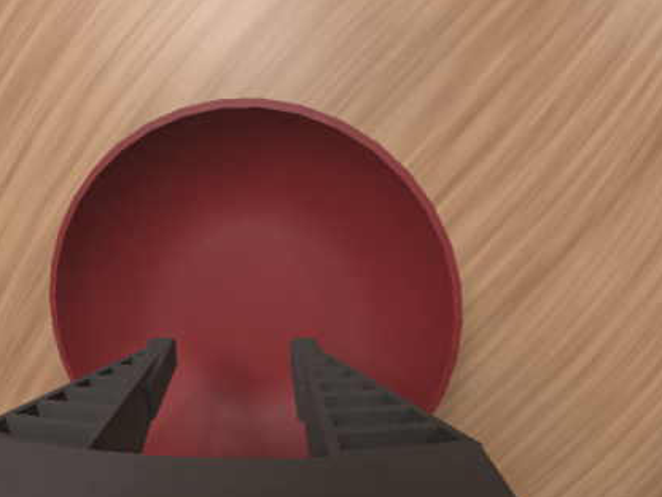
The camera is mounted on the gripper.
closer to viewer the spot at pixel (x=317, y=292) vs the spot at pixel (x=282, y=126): the spot at pixel (x=282, y=126)
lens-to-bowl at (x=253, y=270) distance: 6.5 inches
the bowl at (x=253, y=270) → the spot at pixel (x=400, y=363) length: 2.6 inches
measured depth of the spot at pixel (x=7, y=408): 7.1 inches
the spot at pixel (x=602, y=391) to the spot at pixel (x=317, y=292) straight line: 5.9 inches
